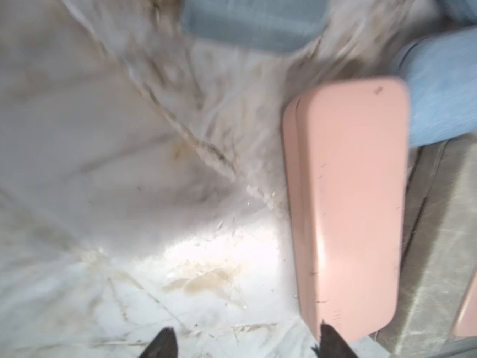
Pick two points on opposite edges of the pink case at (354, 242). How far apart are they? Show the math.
True size ~ 15.2 cm
Endpoints: (344, 82), (360, 338)
Apparent size = sqrt((360 - 344)**2 + (338 - 82)**2) = 256 px
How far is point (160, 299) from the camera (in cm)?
14.6
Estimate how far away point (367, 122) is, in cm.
12.4
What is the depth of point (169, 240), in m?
0.139
